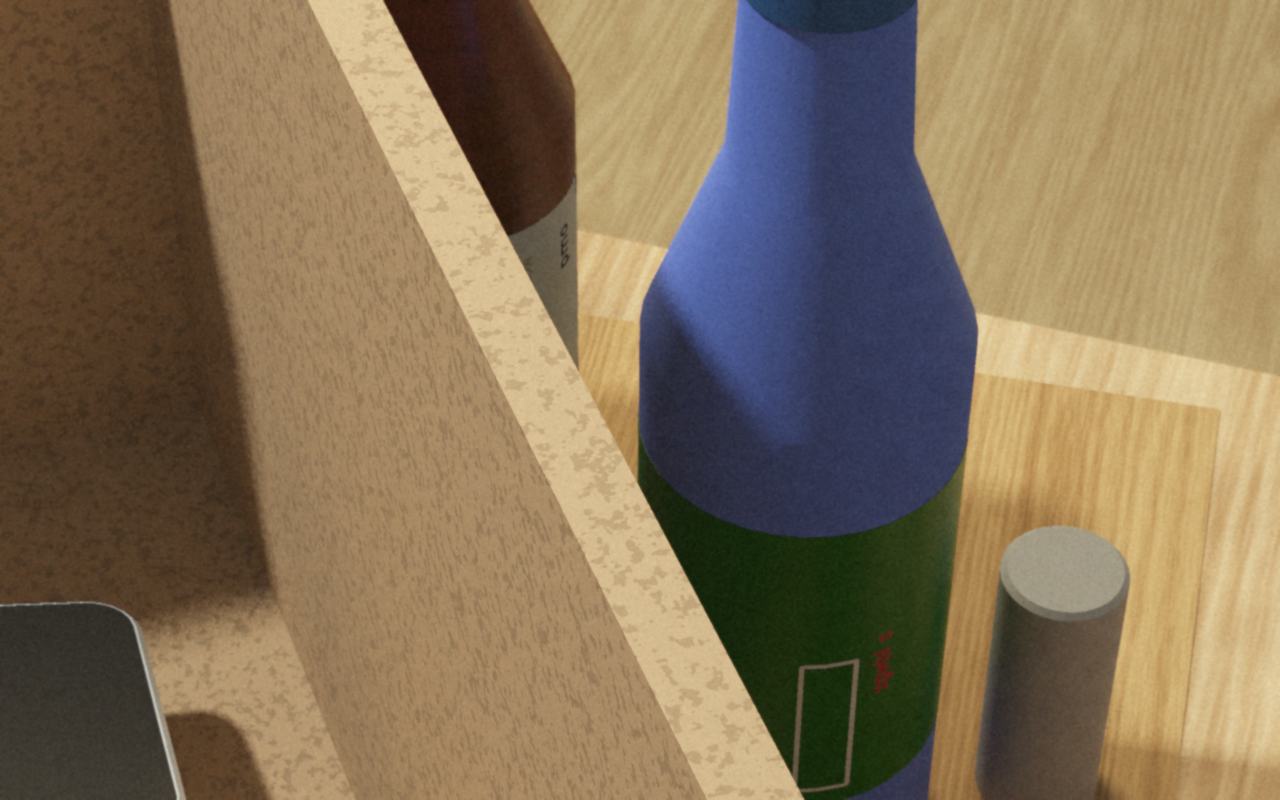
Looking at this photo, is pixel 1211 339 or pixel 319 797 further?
pixel 1211 339

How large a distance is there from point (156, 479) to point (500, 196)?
0.14m

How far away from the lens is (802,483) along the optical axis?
1.787 ft

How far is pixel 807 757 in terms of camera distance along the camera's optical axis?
596 mm

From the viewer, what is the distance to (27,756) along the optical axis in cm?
60.3

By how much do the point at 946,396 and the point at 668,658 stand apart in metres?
0.16

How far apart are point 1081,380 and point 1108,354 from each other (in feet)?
0.04

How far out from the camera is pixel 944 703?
677 millimetres

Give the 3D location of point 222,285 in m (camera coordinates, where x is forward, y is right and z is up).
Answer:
(0.653, -0.086, 0.024)

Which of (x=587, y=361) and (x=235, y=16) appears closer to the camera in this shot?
(x=235, y=16)

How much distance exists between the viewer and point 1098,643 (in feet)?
2.02

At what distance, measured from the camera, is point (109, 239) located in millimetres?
694

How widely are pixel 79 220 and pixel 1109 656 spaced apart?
24.1cm

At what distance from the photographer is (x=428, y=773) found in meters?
0.56

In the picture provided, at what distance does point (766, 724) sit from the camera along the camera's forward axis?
1.935 feet

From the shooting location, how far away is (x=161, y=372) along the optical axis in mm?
725

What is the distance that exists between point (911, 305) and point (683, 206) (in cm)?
130.0

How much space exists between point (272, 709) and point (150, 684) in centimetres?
4.7

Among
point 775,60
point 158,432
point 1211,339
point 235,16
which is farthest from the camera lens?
point 1211,339

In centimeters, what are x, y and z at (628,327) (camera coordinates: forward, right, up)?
(76.1, -0.3, 1.7)

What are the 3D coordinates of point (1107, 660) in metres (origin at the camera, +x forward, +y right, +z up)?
(0.622, 0.092, -0.051)

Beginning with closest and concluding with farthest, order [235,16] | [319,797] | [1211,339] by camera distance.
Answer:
1. [235,16]
2. [319,797]
3. [1211,339]

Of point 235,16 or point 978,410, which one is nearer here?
point 235,16
